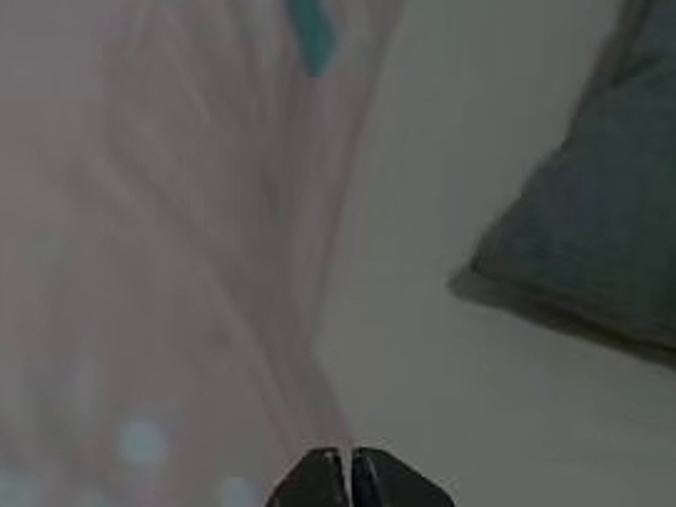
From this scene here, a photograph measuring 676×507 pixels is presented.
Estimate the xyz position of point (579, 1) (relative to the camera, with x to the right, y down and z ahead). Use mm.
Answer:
(136, -142, 609)

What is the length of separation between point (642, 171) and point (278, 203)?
0.509 ft

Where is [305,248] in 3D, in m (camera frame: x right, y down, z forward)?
(-0.014, -0.001, 0.418)

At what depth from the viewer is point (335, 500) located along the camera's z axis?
9.2cm

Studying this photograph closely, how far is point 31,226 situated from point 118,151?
0.039 metres

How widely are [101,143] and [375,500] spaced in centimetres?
20.3

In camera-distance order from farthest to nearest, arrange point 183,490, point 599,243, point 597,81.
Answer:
point 597,81 > point 599,243 > point 183,490

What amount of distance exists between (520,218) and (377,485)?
1.130 ft

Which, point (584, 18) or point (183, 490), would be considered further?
point (584, 18)

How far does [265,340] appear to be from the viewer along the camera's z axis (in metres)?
0.287

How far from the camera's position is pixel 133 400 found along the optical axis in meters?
0.241

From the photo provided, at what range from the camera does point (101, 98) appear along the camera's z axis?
28.5 centimetres

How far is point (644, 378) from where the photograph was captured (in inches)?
17.48

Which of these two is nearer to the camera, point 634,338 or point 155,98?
point 155,98

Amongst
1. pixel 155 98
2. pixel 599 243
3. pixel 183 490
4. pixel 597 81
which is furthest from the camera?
pixel 597 81

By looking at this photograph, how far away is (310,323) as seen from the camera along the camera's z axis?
0.428 metres

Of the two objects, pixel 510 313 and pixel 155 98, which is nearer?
pixel 155 98

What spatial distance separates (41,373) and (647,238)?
25.8cm

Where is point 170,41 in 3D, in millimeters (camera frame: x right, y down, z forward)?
(-52, -64, 317)

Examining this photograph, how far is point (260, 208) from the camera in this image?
12.61 inches

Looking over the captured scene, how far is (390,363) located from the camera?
42.3cm

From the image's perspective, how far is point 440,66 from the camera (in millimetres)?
546

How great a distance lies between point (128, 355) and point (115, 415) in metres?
0.016
